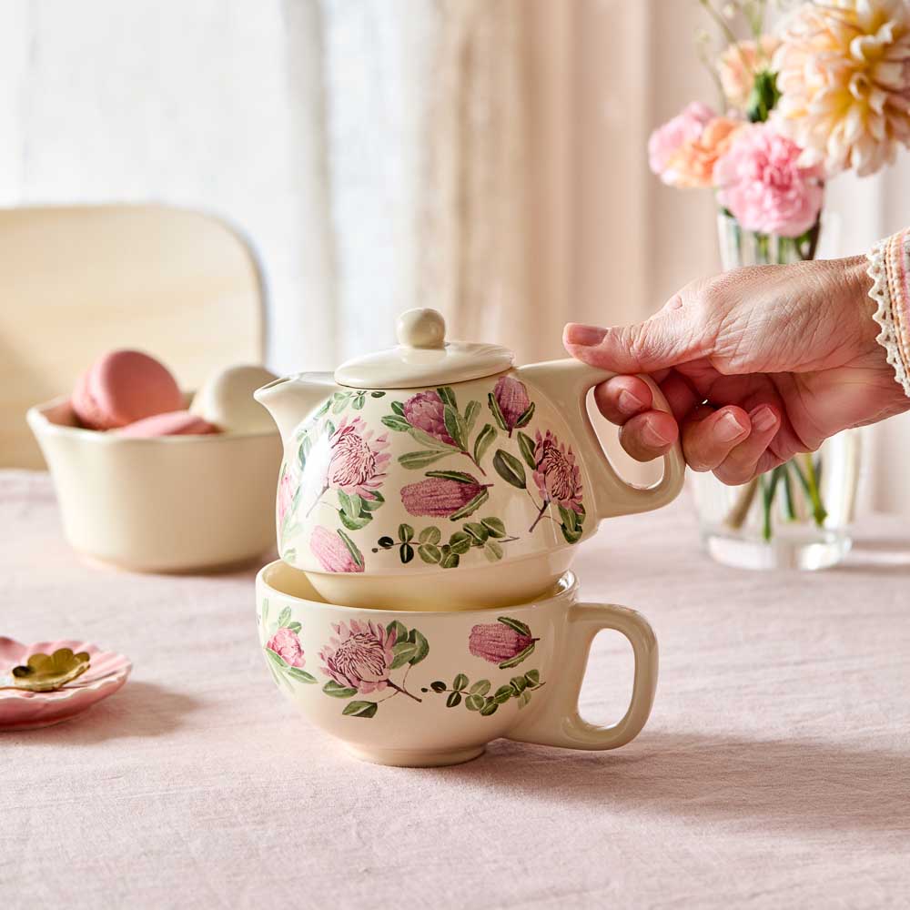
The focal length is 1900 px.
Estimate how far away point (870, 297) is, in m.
0.874
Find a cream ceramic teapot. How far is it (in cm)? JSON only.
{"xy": [445, 473], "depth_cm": 74.6}
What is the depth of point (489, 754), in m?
0.800
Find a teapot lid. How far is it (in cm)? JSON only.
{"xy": [422, 357], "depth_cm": 77.1}
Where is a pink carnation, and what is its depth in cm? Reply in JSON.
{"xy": [769, 183], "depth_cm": 103.3}
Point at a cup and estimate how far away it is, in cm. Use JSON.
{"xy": [447, 670], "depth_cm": 75.5}
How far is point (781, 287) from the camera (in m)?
0.889
